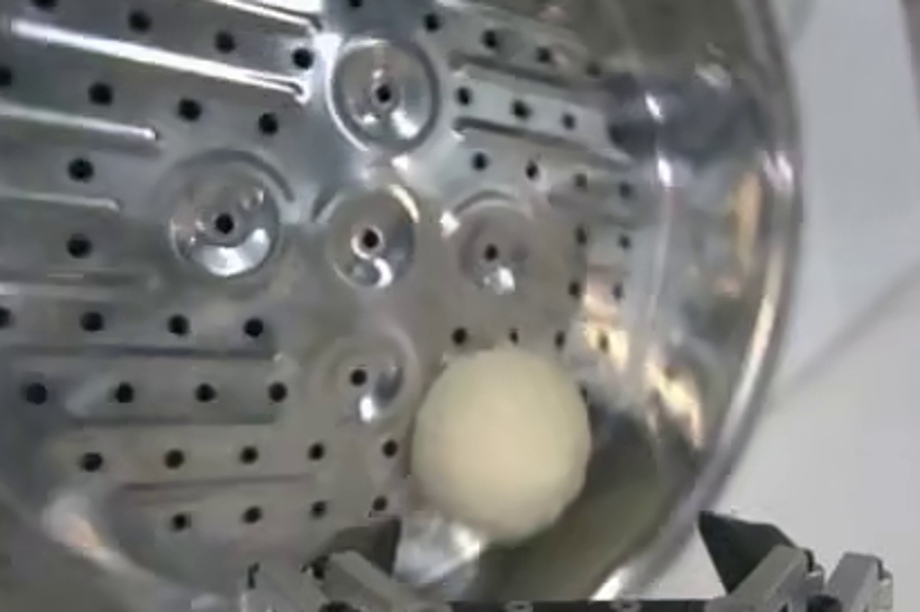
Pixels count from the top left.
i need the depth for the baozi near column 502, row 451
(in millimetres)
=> 284
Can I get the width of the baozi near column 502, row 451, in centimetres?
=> 7.2
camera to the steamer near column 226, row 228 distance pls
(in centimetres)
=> 24.7
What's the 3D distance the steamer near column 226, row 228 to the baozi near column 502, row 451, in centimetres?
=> 12.6
